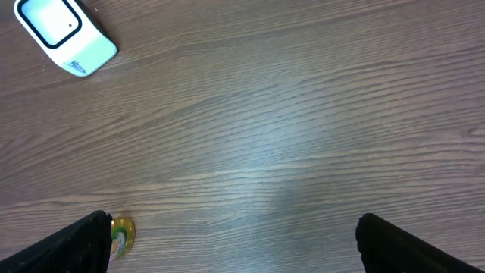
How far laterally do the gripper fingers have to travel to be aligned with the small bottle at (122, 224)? left 18.4 cm
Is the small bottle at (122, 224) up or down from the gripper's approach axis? down
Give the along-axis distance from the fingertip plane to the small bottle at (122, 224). about 21.4 cm
